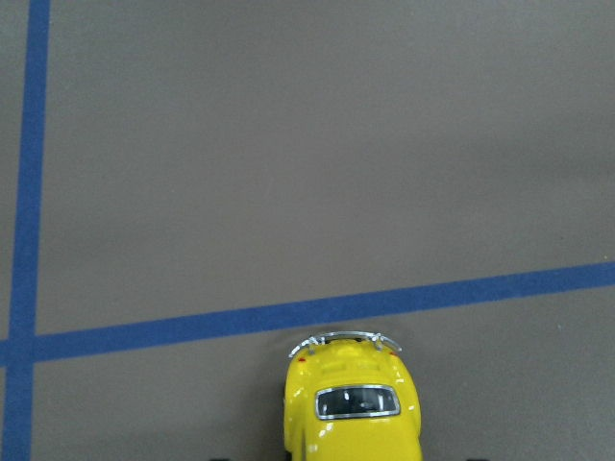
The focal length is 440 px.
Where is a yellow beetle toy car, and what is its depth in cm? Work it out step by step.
Pixel: (351, 399)
Endpoints: (284, 396), (417, 396)
Span in pixels = 417 - 284 = 133 px
Actual span ≈ 4.4 cm
Distance = focal length · actual span / span in pixels = 440 · 4.4 / 133 = 14.6 cm
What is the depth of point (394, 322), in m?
0.178
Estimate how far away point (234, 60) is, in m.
0.218
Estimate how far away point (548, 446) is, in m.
0.165
